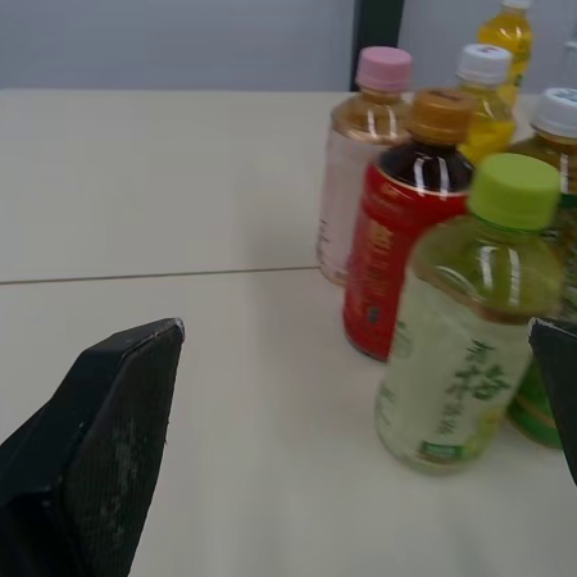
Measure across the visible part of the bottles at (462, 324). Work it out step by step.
Real size: about 15.3 cm
Edge pixels: (401, 460), (537, 161)
Size in pixels = sqrt((537 - 401)^2 + (460 - 161)^2) = 328 px
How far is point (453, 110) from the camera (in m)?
0.229
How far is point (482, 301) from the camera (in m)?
0.191
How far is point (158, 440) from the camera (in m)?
0.088
